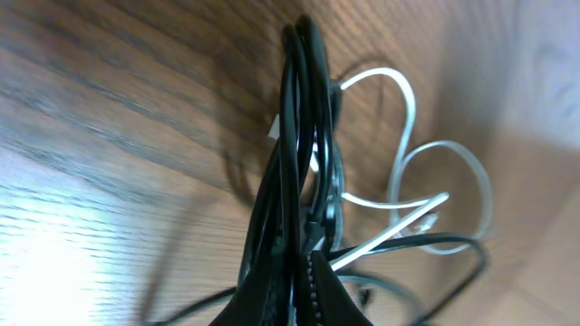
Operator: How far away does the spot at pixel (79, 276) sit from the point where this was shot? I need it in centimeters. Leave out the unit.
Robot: 12.8
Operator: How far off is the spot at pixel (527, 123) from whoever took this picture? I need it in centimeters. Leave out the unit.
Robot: 38.0
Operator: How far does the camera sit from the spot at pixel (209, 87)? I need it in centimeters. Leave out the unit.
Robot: 12.8
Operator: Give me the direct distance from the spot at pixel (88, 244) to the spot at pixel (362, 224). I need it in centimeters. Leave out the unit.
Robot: 18.7
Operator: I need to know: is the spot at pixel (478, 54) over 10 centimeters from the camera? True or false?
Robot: true
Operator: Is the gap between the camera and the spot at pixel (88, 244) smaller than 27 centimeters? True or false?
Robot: true
